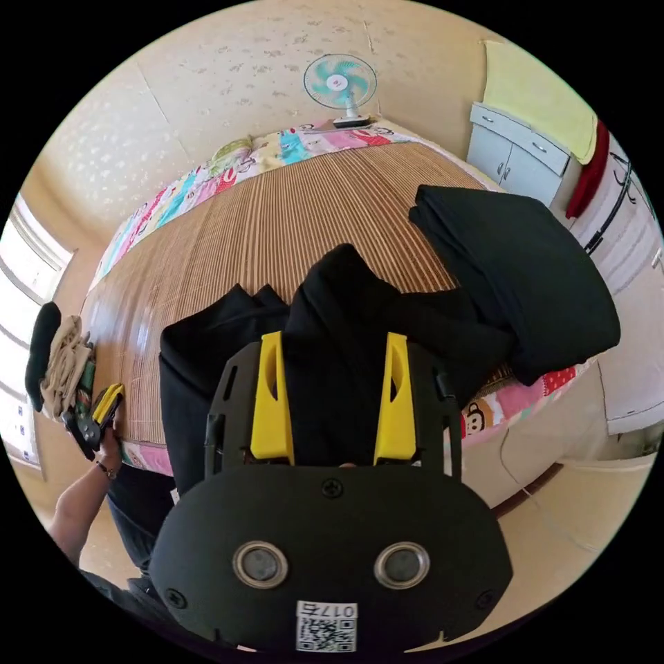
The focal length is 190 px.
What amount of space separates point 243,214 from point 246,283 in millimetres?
271

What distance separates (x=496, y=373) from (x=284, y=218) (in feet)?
1.635

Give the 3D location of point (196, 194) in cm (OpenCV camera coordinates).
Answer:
(-63.3, -66.3, 60.8)

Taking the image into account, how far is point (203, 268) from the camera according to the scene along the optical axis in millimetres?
380

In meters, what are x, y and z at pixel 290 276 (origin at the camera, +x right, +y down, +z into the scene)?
(-0.075, -0.109, 0.323)

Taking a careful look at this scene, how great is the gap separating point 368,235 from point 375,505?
37.1 cm

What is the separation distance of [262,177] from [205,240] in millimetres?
321

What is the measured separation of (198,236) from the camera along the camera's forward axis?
1.453ft

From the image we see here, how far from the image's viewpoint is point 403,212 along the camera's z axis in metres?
0.332

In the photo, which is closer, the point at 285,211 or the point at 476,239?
the point at 476,239

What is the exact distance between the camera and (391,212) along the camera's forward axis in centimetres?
33.7

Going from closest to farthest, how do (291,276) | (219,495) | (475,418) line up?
(219,495), (475,418), (291,276)

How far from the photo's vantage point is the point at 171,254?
441 millimetres

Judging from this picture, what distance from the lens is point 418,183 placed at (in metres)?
0.362

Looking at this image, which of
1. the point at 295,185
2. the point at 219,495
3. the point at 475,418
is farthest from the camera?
the point at 295,185

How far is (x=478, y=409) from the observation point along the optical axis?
0.195m

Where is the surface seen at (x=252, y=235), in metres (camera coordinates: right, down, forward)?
(-0.188, -0.238, 0.388)

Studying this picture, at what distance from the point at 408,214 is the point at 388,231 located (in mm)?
63

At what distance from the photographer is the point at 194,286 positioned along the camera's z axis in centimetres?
36.3

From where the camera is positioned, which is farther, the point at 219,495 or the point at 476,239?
the point at 476,239

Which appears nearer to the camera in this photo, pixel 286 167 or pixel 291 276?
pixel 291 276

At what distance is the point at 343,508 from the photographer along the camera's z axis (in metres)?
0.040

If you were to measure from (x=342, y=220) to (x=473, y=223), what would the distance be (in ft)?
0.800
